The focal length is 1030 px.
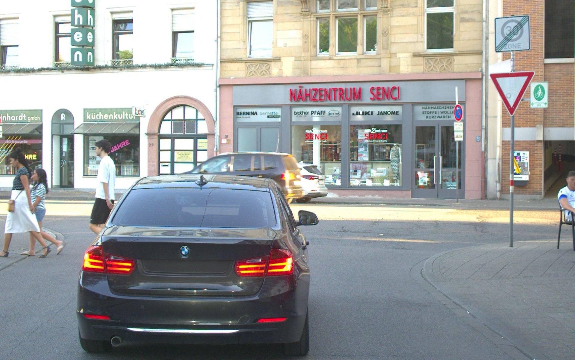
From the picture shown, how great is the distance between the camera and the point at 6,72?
1772 inches

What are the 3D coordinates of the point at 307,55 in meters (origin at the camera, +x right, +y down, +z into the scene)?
(0.84, -4.65, 39.94)

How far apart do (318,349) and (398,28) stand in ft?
102

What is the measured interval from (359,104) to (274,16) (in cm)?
510

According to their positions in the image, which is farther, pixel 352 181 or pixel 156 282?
pixel 352 181

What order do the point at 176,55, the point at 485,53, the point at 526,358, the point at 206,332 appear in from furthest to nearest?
the point at 176,55 > the point at 485,53 > the point at 526,358 > the point at 206,332

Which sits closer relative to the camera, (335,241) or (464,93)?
(335,241)

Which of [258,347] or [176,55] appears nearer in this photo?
[258,347]

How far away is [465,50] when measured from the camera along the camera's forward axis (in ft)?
124

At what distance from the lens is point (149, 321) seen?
7075 millimetres

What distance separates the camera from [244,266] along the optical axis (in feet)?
23.4

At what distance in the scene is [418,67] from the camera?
126 ft

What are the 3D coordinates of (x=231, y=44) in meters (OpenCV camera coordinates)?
(-2.17, -5.22, 41.11)

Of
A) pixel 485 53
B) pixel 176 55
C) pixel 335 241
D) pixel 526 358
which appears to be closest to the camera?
pixel 526 358

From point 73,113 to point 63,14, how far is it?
4.27 metres

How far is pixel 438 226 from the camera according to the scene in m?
22.6

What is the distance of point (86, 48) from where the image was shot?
139ft

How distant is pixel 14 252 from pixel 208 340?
10.1m

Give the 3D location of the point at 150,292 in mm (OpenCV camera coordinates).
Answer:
(-938, 801, 7140)

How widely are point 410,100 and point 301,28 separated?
523 cm

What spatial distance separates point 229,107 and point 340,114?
4.63 m

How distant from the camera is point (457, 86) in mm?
37743

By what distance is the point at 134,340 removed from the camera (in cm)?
710
